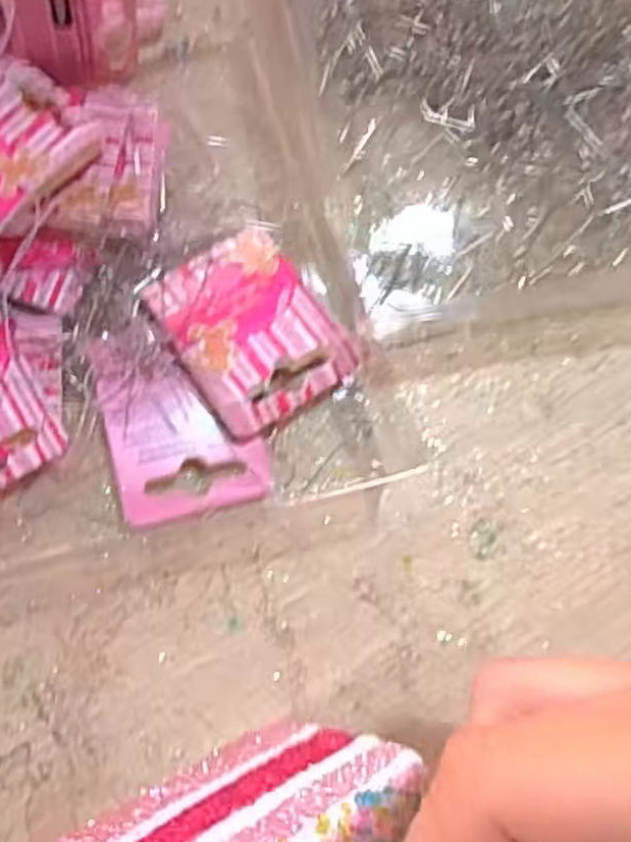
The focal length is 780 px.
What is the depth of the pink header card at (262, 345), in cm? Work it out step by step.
Edges: (199, 252), (303, 409)
Physical size ≈ 5.7 cm
Apparent size = sqrt((303 - 199)^2 + (409 - 252)^2) = 188 px
Depth = focal length * physical size / apparent size = 780 * 5.7 / 188 = 23.6 cm
